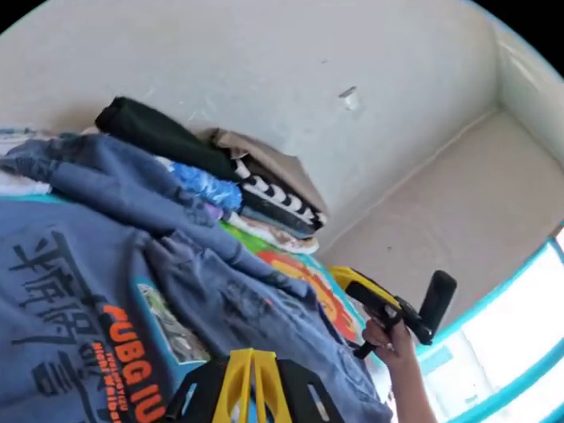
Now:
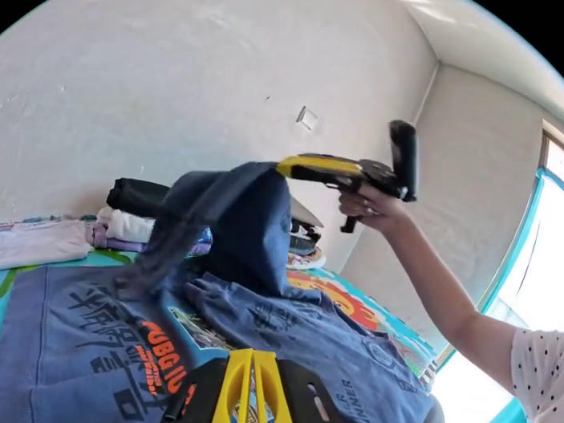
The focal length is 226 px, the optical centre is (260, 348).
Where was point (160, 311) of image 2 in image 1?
[128, 289]
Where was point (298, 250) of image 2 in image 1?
[295, 232]
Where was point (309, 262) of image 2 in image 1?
[301, 246]
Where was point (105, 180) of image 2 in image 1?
[102, 96]
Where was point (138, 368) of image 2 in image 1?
[97, 387]
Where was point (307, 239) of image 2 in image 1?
[309, 224]
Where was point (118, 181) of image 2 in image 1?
[117, 100]
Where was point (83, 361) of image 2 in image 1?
[22, 370]
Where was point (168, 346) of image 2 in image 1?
[136, 347]
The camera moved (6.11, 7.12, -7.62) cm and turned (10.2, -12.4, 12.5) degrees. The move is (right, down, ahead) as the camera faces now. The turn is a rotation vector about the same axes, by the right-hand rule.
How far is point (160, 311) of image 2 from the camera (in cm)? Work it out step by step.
Same point in image 1: (128, 289)
Lens distortion: too large to triangulate
Depth by eye ≈ 37.3 cm
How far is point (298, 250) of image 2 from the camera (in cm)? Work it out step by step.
Same point in image 1: (295, 232)
Lens distortion: too large to triangulate
Depth by eye ≈ 98.9 cm
